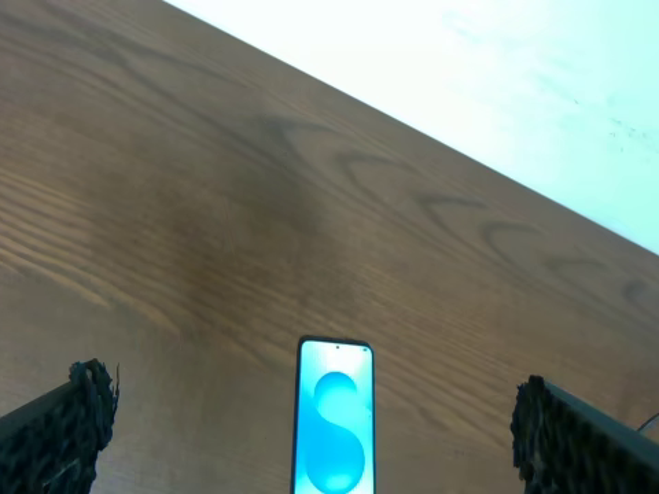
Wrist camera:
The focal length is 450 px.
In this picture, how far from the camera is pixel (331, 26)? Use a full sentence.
The depth of pixel (331, 26) is 49.3 centimetres.
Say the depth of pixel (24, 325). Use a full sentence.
Pixel (24, 325) has a depth from the camera of 34.0 centimetres.
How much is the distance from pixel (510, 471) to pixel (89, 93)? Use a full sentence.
The 3D distance between pixel (510, 471) and pixel (89, 93) comes to 56.8 centimetres.
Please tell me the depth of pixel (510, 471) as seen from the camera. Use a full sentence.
The camera sees pixel (510, 471) at a depth of 45.4 centimetres.
